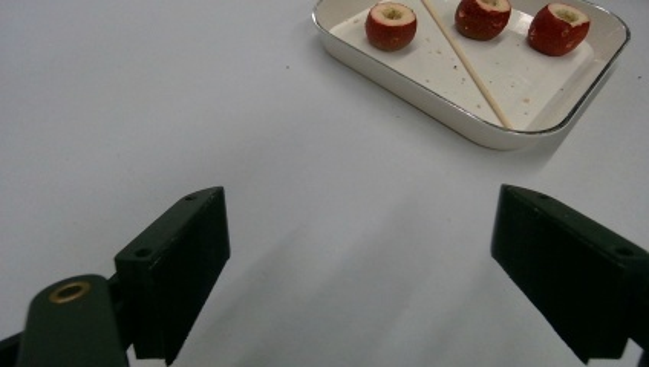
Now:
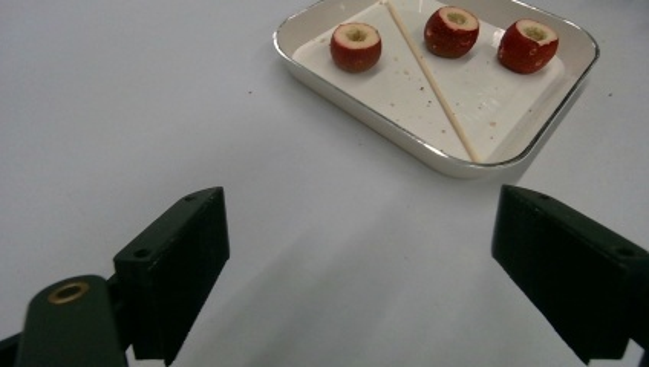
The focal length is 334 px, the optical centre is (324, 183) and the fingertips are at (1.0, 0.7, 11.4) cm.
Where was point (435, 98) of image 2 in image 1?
[469, 75]
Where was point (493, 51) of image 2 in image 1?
[522, 35]
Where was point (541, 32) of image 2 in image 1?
[572, 15]
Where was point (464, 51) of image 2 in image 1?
[496, 32]
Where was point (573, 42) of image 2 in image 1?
[602, 26]
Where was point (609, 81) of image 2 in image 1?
[639, 65]
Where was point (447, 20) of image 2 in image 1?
[480, 2]
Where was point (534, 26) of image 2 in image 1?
[566, 9]
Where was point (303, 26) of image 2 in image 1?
[340, 4]
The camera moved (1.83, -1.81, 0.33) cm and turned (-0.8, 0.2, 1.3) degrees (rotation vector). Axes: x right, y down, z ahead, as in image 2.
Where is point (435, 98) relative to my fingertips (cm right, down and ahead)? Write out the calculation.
In image 1: (469, 75)
Lens distortion: small
With the camera's turn undone = (469, 75) rotated by (0.8, -0.2, -1.3) degrees = (466, 67)
Disparity in x = 466 − 435 = 31 px
Pixels from centre = 466 − 324 = 142 px
Depth = (focal length × move right − pixels from centre × move ahead) ÷ disparity = (334 × 1.83 − 142 × 0.33) ÷ 31 = (611.22 − 46.86) ÷ 31 = 564.36 ÷ 31 = 18.2 cm
Right of the camera = (x − centre x) × depth ÷ focal length = (435 − 324) × 18.2 ÷ 334 = 6.0 cm
Down from the camera = (y − centre y) × depth ÷ focal length = (98 − 183) × 18.2 ÷ 334 = -4.6 cm
From the fingertips = (right, down, depth) − fingertips = (6.0, -4.6, 18.2) − (1.0, 0.7, 11.4) = (5.0, -5.3, 6.8) cm
Is that point where the fingertips would close? no
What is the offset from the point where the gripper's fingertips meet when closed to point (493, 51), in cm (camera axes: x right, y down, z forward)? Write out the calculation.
In image 1: (522, 35)
Lens distortion: small
With the camera's turn undone = (522, 35) rotated by (0.8, -0.2, -1.3) degrees = (518, 25)
Disparity in y = 25 − 51 = -26 px
Pixels from centre = 25 − 183 = -158 px
Depth = (focal length × move down − pixels from centre × move ahead) ÷ disparity = (334 × (-1.81) − (-158) × 0.33) ÷ (-26) = (-604.54 − (-52.14)) ÷ (-26) = -552.4 ÷ (-26) = 21.2 cm
Right of the camera ≈ 10.8 cm
Down from the camera ≈ -8.6 cm
From the fingertips = (right, down, depth) − fingertips = (10.8, -8.6, 21.2) − (1.0, 0.7, 11.4) = (9.8, -9.3, 9.8) cm
Is that point where the fingertips would close? no
